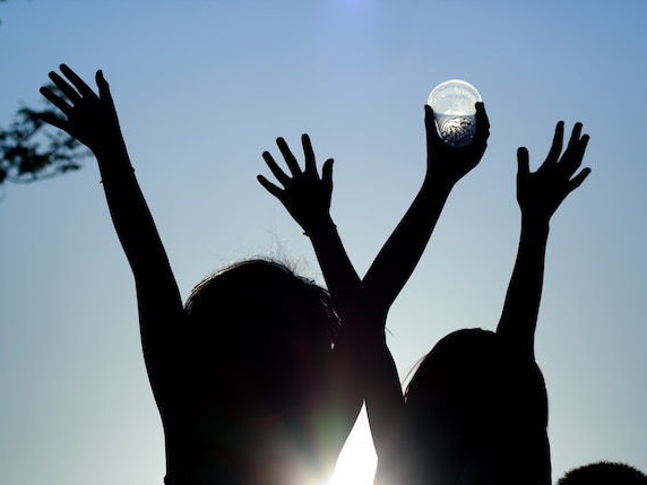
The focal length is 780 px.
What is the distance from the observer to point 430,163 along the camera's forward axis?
3900 millimetres

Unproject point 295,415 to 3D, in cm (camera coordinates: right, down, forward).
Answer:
(-10, 62, 276)

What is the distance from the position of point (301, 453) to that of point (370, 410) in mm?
363

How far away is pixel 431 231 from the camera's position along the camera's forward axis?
3.65 m

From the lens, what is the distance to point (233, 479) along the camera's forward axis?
2.55m

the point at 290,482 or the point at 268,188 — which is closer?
the point at 290,482

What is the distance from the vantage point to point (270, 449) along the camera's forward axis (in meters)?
2.67

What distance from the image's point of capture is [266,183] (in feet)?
11.2

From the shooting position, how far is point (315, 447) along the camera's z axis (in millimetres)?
2811

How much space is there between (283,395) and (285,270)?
689 millimetres

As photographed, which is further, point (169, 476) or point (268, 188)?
point (268, 188)

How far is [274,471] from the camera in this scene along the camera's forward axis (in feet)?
8.74

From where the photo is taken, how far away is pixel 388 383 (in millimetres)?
2998

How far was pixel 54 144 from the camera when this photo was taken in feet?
41.6

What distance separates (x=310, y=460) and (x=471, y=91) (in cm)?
242

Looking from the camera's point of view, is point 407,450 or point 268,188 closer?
point 407,450

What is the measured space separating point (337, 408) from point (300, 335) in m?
0.31

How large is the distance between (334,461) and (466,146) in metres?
1.81

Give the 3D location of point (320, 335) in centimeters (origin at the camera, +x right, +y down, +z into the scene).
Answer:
(-1, 37, 306)

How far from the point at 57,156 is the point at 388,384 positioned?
35.2 feet

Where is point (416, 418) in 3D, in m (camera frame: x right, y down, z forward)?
(0.35, 0.65, 2.87)
